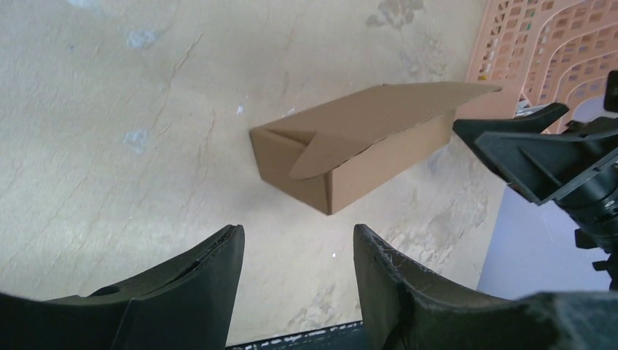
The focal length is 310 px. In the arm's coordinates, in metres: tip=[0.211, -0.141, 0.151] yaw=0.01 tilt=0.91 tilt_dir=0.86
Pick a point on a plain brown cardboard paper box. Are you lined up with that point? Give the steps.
Plain brown cardboard paper box: pixel (331, 151)
Spot straight below the gripper: (190, 182)
Error right in the image ≈ 0.046 m
Error up in the image ≈ 0.033 m
Image right, in the arm's axes = (cos(yaw), sin(yaw)) = (cos(0.01), sin(0.01)) = (1.000, 0.010)
Image up, in the arm's axes = (-sin(yaw), cos(yaw)) = (-0.010, 1.000)
Move = error right × image right + error up × image up = 0.046 × (1.000, 0.010) + 0.033 × (-0.010, 1.000) = (0.046, 0.033) m
Target = tip + move = (0.211, -0.141) + (0.046, 0.033) = (0.257, -0.108) m
Distance to move = √(0.046² + 0.033²) = 0.057 m
Lined up (within 0.02 m)? 0.057 ≥ 0.02, so no
